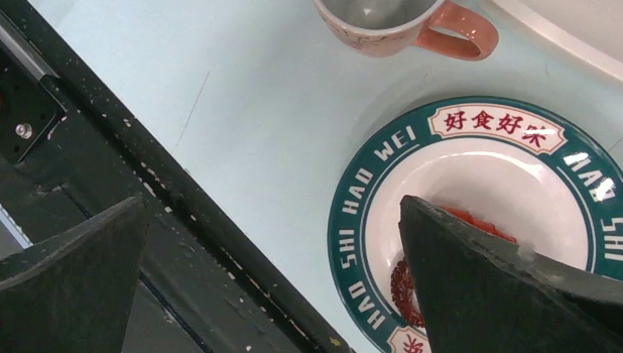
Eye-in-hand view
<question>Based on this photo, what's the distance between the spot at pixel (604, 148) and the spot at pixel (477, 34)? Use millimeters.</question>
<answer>Estimated: 139 millimeters.</answer>
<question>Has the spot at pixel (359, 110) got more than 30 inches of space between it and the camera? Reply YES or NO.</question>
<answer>NO</answer>
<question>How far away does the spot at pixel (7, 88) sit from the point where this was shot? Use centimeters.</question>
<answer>Estimated at 36.8 centimeters.</answer>
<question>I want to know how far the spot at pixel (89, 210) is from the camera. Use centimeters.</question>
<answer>36.6 centimeters from the camera.</answer>
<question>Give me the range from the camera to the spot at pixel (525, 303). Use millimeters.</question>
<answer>The spot at pixel (525, 303) sits about 81 millimeters away.</answer>
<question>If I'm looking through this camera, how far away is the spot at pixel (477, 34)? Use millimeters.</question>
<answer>Close to 251 millimeters.</answer>
